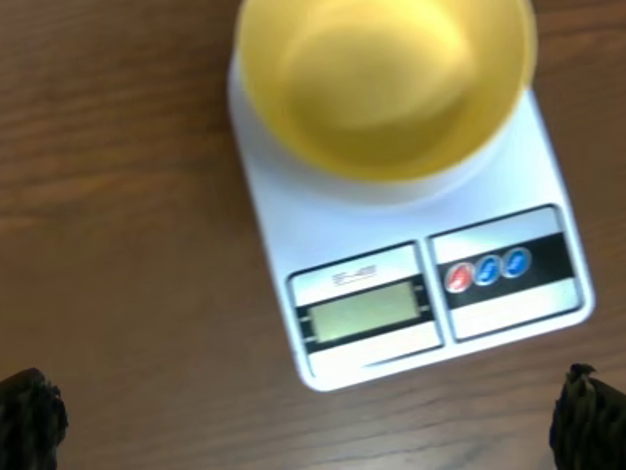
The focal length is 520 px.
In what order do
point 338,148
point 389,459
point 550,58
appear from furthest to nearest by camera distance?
point 550,58 → point 389,459 → point 338,148

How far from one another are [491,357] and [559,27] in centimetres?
18.9

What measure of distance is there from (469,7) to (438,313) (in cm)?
14.6

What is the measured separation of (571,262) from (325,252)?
0.12 m

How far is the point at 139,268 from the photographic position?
0.936ft

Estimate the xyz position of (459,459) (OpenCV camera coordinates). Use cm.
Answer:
(7.5, 11.5, 26.7)

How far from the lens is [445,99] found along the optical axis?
0.24m

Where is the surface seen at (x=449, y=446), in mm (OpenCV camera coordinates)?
(71, 109, 268)

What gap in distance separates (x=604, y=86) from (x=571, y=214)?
3.33 inches

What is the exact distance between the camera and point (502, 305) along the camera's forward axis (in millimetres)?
259

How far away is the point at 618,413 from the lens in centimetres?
7.9

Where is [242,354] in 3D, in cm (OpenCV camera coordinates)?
(-3.7, 6.4, 27.8)

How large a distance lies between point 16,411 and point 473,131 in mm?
198

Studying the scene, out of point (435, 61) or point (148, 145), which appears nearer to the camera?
point (435, 61)

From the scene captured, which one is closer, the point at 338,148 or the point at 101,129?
the point at 338,148

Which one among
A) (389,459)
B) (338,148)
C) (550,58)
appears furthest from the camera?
(550,58)

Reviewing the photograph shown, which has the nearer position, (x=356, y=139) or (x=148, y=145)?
(x=356, y=139)

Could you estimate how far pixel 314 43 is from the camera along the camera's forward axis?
0.818 feet

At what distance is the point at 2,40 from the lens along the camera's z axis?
305 millimetres

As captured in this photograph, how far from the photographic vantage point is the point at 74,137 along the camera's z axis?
0.971 ft

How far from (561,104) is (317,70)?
14.1 centimetres

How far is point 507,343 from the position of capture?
273mm

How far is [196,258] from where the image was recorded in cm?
28.5
